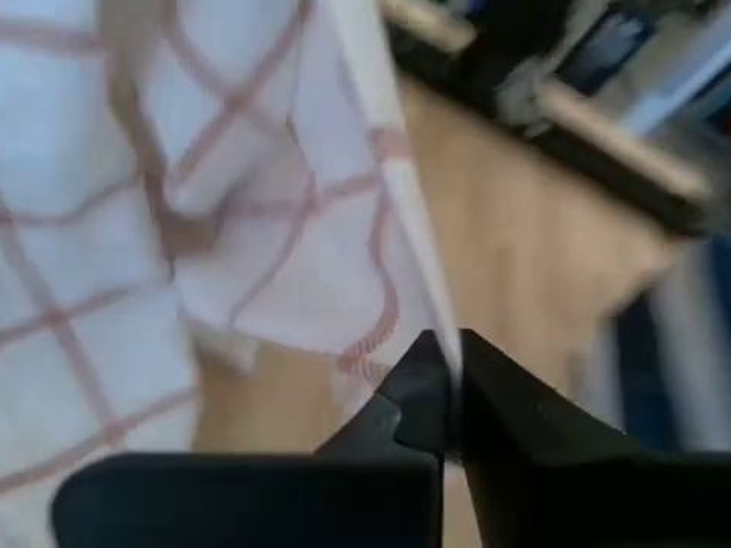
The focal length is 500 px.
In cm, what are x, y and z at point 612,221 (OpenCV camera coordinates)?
(25.6, -5.4, 49.8)

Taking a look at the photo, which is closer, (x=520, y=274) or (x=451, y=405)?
(x=451, y=405)

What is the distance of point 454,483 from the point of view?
26.9 centimetres

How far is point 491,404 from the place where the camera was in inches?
2.80

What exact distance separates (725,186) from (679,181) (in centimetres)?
286.6

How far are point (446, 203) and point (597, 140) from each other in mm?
269

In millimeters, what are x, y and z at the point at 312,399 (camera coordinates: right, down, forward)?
(-27, 65, 260)

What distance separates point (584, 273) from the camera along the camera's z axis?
426 mm

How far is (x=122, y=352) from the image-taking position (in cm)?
21.6

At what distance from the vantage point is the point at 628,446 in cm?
5.9

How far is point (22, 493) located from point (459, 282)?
0.265 meters

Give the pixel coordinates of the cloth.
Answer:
(213, 213)

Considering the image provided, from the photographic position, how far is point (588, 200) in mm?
499

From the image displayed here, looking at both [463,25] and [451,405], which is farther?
[463,25]

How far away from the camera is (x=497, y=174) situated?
450 mm

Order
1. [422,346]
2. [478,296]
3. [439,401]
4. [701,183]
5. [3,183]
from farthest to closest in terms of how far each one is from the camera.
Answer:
[701,183] > [478,296] > [3,183] > [422,346] > [439,401]

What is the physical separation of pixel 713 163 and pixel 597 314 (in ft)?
10.841

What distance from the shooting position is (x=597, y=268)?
439 millimetres
